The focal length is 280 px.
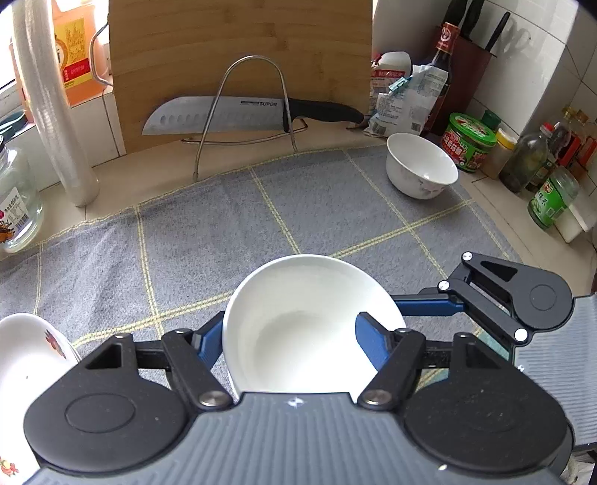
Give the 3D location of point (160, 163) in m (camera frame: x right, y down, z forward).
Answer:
(-0.188, -0.123, 0.342)

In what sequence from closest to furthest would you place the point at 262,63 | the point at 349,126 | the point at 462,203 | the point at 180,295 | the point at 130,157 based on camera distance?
the point at 180,295 → the point at 262,63 → the point at 130,157 → the point at 462,203 → the point at 349,126

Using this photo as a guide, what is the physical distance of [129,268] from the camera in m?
0.25

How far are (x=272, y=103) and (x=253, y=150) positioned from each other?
0.08 metres

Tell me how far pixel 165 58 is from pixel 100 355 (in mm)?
297

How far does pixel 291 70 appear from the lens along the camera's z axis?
0.30 metres

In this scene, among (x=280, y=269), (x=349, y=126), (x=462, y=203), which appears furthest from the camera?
(x=349, y=126)

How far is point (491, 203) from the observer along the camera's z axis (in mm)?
404

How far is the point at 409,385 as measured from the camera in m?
0.07

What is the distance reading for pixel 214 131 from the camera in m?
0.31

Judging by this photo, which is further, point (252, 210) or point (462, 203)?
point (462, 203)

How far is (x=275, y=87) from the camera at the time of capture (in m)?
0.30

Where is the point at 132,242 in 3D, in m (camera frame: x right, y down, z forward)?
(-0.177, -0.009, 0.265)

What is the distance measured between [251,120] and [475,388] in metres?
0.34

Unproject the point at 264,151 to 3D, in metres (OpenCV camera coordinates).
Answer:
(-0.044, -0.141, 0.375)

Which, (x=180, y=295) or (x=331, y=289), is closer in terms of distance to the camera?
(x=331, y=289)

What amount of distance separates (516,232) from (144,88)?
58.8cm

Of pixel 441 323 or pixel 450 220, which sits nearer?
pixel 441 323

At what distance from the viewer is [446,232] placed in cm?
33.8

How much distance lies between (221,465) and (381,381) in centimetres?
4.7

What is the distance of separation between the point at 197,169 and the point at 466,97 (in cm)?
53.6

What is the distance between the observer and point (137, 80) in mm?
223

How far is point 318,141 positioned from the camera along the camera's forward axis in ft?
1.34
